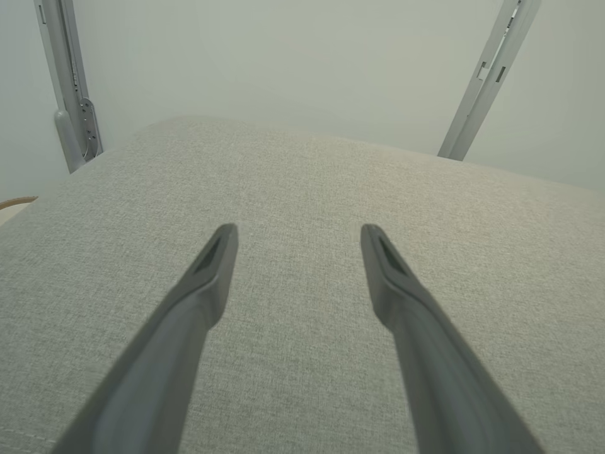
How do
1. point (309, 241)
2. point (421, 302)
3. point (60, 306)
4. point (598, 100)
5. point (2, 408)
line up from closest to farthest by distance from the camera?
point (421, 302), point (2, 408), point (60, 306), point (309, 241), point (598, 100)

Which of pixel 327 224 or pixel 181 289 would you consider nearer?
pixel 181 289

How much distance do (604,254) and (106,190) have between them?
539 mm

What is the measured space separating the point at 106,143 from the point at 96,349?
889 millimetres

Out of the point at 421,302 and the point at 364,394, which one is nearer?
the point at 421,302

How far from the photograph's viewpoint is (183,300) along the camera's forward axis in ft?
0.241

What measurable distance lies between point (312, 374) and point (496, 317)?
0.520 feet

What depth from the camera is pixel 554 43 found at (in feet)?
2.153

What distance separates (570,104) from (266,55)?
738 millimetres

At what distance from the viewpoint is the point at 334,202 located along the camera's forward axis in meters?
0.330

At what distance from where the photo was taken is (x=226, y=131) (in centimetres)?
45.4

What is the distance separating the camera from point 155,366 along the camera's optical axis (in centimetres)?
6.0

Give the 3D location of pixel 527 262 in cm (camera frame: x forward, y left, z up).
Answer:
(30.3, -21.9, -3.5)

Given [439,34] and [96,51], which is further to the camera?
[96,51]

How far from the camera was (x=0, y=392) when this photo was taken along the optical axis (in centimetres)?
16.2

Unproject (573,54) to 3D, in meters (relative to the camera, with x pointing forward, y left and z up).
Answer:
(0.666, -0.605, 0.385)

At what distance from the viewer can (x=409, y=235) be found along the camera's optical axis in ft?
1.002

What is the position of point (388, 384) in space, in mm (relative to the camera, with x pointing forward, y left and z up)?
(200, -55, -100)

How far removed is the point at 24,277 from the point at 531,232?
0.480 meters

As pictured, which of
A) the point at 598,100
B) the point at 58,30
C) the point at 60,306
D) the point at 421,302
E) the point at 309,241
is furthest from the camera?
the point at 598,100

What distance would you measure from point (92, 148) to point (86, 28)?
1.047ft

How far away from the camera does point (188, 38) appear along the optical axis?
701 millimetres

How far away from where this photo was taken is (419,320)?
0.072 m
